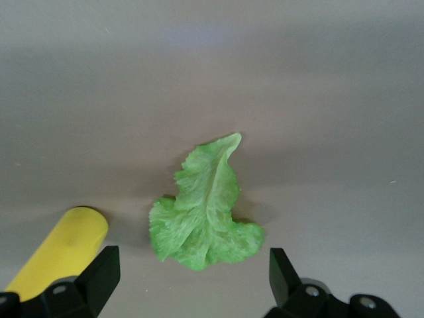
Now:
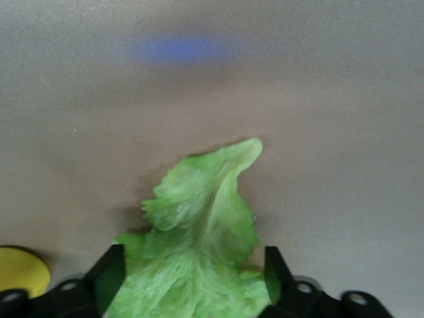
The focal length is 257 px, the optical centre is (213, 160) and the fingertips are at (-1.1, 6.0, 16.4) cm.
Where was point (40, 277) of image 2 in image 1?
[102, 228]
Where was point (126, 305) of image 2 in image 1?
[164, 242]
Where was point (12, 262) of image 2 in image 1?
[88, 216]
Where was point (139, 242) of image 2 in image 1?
[171, 202]
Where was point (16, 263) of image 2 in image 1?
[89, 217]
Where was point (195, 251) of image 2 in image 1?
[206, 206]
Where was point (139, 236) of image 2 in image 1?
[171, 199]
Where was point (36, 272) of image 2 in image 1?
[100, 224]
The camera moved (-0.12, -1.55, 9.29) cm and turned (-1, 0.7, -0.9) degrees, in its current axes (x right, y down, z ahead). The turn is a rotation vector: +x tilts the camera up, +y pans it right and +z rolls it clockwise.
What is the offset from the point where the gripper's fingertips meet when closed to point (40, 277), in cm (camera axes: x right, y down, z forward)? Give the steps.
In image 1: (102, 228)
Lens distortion: small
Without the rotation = (102, 228) rotated by (1, -0.7, 0.9) degrees = (98, 222)
Shift in x = 98 − 40 = 58 px
Pixels from centre = 98 − 213 = -115 px
Depth = (focal length × move right − pixels from centre × move ahead) ÷ shift = (257 × (-0.12) − (-115) × 9.29) ÷ 58 = (-30.84 − (-1068.35)) ÷ 58 = 1037.51 ÷ 58 = 17.9 cm
Right of the camera ≈ -12.2 cm
Down from the camera ≈ 8.3 cm
From the fingertips = (right, down, depth) − fingertips = (-12.2, 8.3, 17.9) − (-1.1, 6.0, 16.4) = (-11.1, 2.3, 1.5) cm
If I closed now, would that point be between the fingertips? no
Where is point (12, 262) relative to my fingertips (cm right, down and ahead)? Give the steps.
In image 1: (88, 216)
Lens distortion: small
Without the rotation = (88, 216) rotated by (1, -0.7, 0.9) degrees = (84, 210)
Shift in x = 84 − 12 = 72 px
Pixels from centre = 84 − 213 = -129 px
Depth = (focal length × move right − pixels from centre × move ahead) ÷ shift = (257 × (-0.12) − (-129) × 9.29) ÷ 72 = (-30.84 − (-1198.41)) ÷ 72 = 1167.57 ÷ 72 = 16.2 cm
Right of the camera = (x − centre x) × depth ÷ focal length = (12 − 213) × 16.2 ÷ 257 = -12.7 cm
Down from the camera = (y − centre y) × depth ÷ focal length = (262 − 160) × 16.2 ÷ 257 = 6.4 cm
From the fingertips = (right, down, depth) − fingertips = (-12.7, 6.4, 16.2) − (-1.1, 6.0, 16.4) = (-11.6, 0.4, -0.2) cm
If I closed now, would that point be between the fingertips? no
